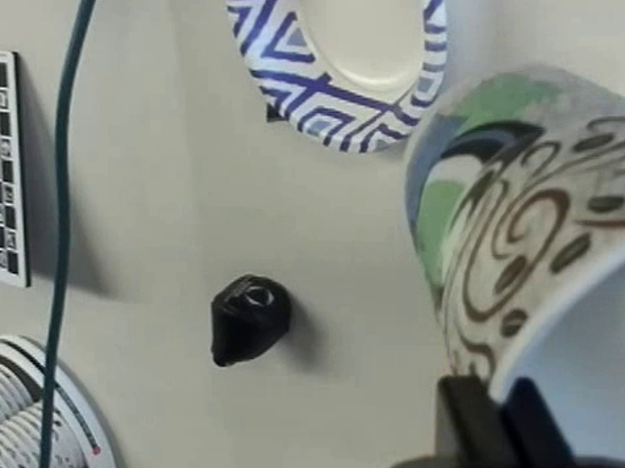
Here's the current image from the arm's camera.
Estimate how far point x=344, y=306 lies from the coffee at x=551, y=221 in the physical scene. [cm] Close to 51.5 centimeters.
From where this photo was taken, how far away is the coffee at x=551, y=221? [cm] 16.9 centimeters, roughly.
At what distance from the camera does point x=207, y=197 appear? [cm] That's 73.9 centimeters.
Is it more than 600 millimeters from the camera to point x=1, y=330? Yes
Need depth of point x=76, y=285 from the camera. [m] About 0.969 meters.
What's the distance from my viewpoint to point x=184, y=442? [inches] Approximately 37.8 inches.
